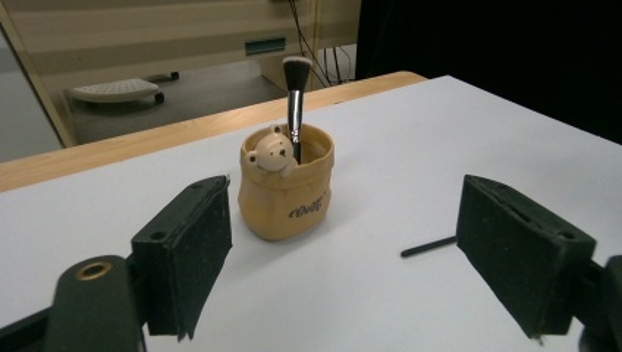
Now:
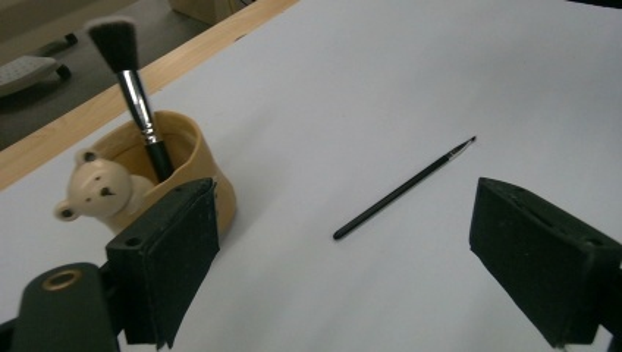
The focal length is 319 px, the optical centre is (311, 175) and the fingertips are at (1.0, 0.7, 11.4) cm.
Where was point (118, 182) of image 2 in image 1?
[289, 150]
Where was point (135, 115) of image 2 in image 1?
[291, 120]
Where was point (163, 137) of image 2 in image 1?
[301, 141]
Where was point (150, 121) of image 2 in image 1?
[298, 127]
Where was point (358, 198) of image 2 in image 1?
[426, 233]
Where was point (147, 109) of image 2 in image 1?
[299, 119]
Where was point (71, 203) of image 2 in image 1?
[258, 152]
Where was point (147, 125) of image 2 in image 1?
[295, 130]
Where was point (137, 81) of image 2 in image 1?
[300, 99]
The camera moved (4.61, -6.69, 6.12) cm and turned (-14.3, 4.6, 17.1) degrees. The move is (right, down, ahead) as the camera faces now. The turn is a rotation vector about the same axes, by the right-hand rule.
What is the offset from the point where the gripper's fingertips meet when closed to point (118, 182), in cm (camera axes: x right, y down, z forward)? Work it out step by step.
Match in image 1: (289, 150)
Lens distortion: small
With the camera's turn undone = (289, 150) rotated by (14.3, -4.6, -17.1) degrees = (242, 79)
Parallax in x = 242 - 118 = 124 px
Pixels from centre = 242 - 311 = -69 px
Depth = (focal length * move right - pixels from centre * move ahead) / parallax = (319 * 4.61 - (-69) * 6.12) / 124 = (1470.59 - (-422.28)) / 124 = 1892.87 / 124 = 15.3 cm
Right of the camera = (x - centre x) * depth / focal length = (118 - 311) * 15.3 / 319 = -9.3 cm
Down from the camera = (y - centre y) * depth / focal length = (182 - 175) * 15.3 / 319 = 0.3 cm
From the fingertips = (right, down, depth) - fingertips = (-9.3, 0.3, 15.3) - (1.0, 0.7, 11.4) = (-10.3, -0.4, 3.9) cm
Would closing now pinch that exact spot? no
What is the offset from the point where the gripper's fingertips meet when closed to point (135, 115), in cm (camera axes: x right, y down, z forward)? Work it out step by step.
Match in image 1: (291, 120)
Lens distortion: small
With the camera's turn undone = (291, 120) rotated by (14.3, -4.6, -17.1) degrees = (234, 46)
Parallax in x = 234 - 135 = 99 px
Pixels from centre = 234 - 311 = -77 px
Depth = (focal length * move right - pixels from centre * move ahead) / parallax = (319 * 4.61 - (-77) * 6.12) / 99 = (1470.59 - (-471.24)) / 99 = 1941.83 / 99 = 19.6 cm
Right of the camera = (x - centre x) * depth / focal length = (135 - 311) * 19.6 / 319 = -10.8 cm
Down from the camera = (y - centre y) * depth / focal length = (115 - 175) * 19.6 / 319 = -3.7 cm
From the fingertips = (right, down, depth) - fingertips = (-10.8, -3.7, 19.6) - (1.0, 0.7, 11.4) = (-11.8, -4.4, 8.2) cm
Would closing now pinch that exact spot? no
